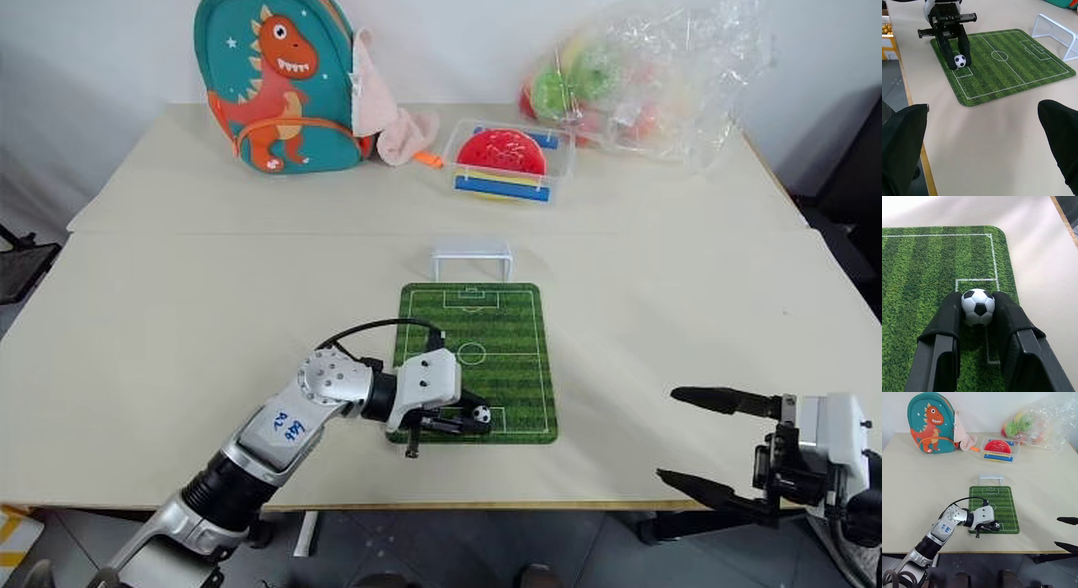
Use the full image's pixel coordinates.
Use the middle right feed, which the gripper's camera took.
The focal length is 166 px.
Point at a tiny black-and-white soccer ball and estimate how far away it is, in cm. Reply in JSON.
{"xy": [978, 307], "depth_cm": 8.4}
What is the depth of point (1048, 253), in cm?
13.8
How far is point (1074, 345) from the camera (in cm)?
9.6
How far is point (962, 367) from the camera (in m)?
0.090
